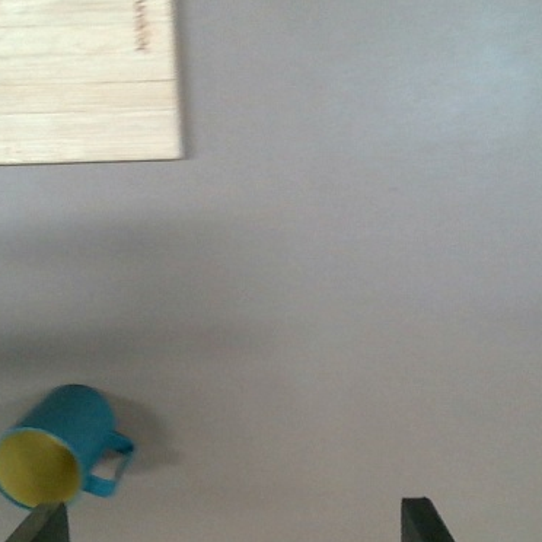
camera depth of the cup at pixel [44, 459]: 50.7 cm
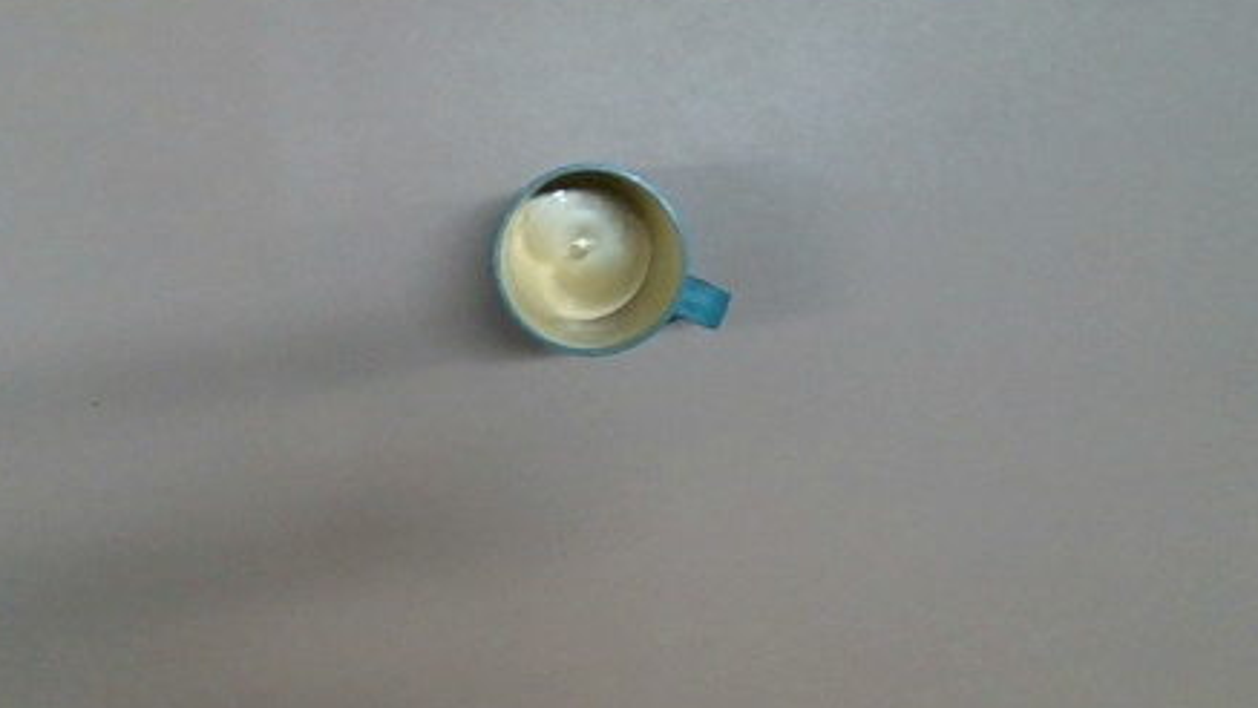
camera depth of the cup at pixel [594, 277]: 56.6 cm
